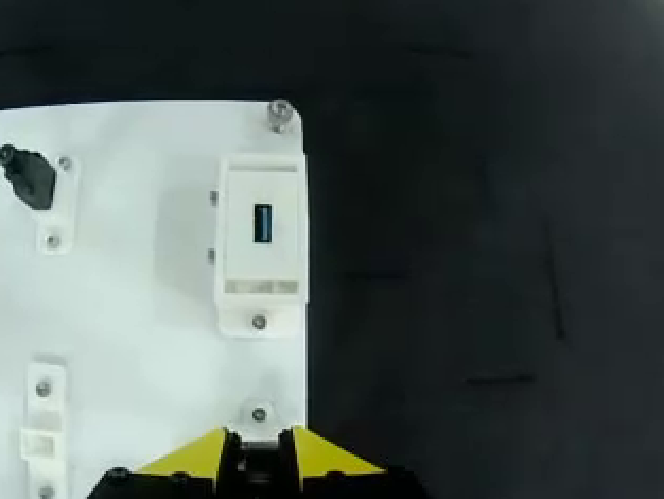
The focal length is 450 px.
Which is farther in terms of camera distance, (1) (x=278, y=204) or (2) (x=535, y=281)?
(2) (x=535, y=281)

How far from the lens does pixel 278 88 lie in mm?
180

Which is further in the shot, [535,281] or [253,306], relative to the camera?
[535,281]

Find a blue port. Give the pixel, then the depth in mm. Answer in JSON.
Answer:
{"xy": [264, 226], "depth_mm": 135}

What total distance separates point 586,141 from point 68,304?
249 millimetres

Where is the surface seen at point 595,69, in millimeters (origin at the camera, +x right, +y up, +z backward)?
(162, 110, -224)

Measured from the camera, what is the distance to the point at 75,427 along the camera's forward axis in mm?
127

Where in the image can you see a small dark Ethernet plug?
(257,463)

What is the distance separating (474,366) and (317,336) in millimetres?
65

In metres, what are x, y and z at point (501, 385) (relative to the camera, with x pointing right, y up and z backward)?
(0.071, -0.054, -0.169)

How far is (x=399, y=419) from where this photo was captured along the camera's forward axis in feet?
0.52

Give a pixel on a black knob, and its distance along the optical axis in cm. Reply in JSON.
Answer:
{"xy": [24, 170], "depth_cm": 11.1}

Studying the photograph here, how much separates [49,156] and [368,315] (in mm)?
139

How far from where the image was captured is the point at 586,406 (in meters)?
0.17

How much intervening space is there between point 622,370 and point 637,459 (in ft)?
0.17

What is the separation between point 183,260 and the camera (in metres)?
0.15

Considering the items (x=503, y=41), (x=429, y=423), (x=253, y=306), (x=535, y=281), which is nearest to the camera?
(x=253, y=306)

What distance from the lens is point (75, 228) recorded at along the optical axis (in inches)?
5.67

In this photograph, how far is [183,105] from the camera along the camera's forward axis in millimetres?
164

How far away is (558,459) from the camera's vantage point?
0.542 ft
